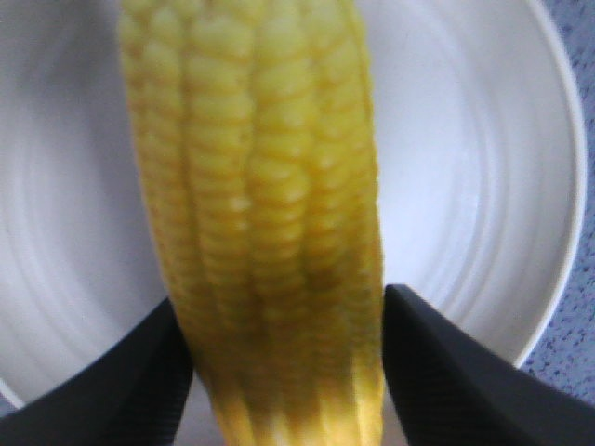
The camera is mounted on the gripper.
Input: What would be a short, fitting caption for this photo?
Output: Corn cob between dark gripper fingers
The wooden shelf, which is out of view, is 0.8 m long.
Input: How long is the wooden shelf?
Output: 0.8 m
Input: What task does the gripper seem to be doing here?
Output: It seems to be picking up an ear of corn from a plate or placing it there.
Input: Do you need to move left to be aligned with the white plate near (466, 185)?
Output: no
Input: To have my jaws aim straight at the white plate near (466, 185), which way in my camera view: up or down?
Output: up
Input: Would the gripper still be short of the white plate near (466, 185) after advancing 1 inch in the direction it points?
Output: yes
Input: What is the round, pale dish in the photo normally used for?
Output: Holding or serving food
